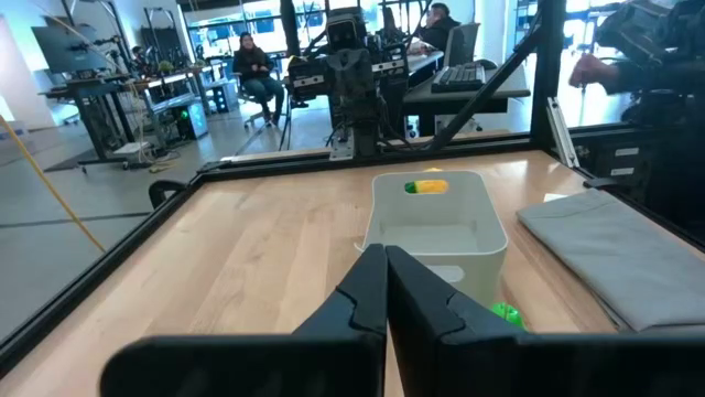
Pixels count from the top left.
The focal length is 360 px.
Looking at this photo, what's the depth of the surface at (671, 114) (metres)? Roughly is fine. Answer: 0.71 metres, roughly.
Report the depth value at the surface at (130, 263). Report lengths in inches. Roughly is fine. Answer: About 20 inches from the camera.
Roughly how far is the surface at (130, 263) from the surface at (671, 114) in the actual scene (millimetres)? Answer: Roughly 1013 millimetres.
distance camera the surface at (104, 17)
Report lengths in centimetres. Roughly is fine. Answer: About 372 centimetres from the camera.
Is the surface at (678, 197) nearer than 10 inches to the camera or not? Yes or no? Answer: No
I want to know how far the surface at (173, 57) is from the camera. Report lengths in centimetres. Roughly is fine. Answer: The depth is 404 centimetres.
